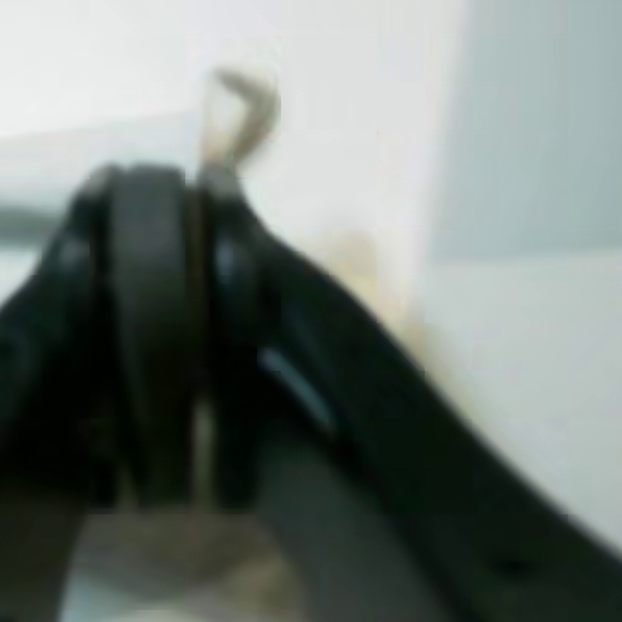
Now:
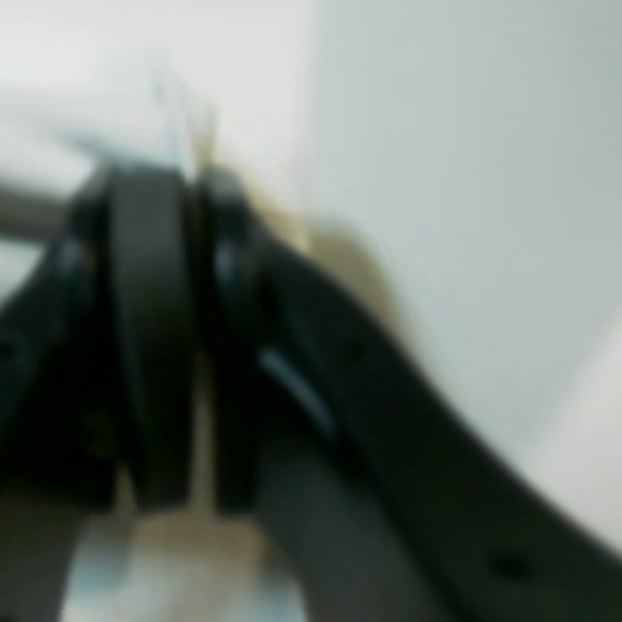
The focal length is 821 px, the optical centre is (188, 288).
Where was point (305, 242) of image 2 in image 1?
hidden
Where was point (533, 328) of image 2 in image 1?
out of view
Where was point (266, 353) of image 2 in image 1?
on the gripper
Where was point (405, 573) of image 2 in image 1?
on the gripper
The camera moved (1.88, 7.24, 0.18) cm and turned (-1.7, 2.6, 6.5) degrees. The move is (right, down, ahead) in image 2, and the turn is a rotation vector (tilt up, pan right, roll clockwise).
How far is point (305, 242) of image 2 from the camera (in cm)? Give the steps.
Match in image 1: hidden, so can't triangulate
Depth by eye ≈ 20.9 cm
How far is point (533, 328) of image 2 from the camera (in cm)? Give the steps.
Match in image 1: out of view, so can't triangulate
Depth by eye ≈ 20.7 cm
